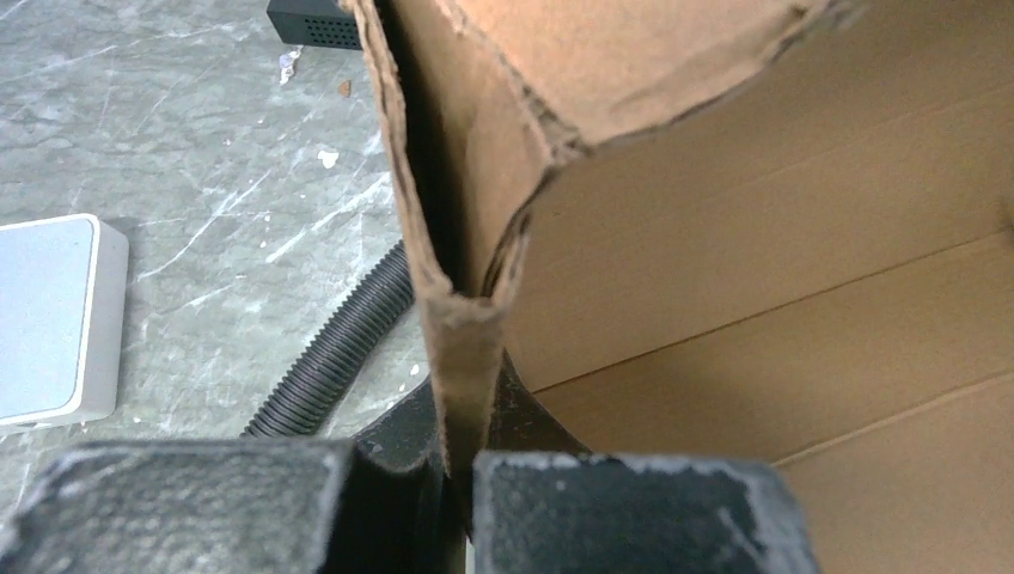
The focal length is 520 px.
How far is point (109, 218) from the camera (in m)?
0.287
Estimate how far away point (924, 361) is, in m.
0.224
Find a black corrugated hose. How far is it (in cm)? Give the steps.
Pixel: (311, 389)
Edge pixels: (317, 334), (360, 368)
Apparent size = sqrt((360 - 317)**2 + (368 - 334)**2) = 55 px
Real size ~ 2.6 cm
Depth = focal length * real size / apparent size = 520 * 2.6 / 55 = 24.6 cm
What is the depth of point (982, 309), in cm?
22.9
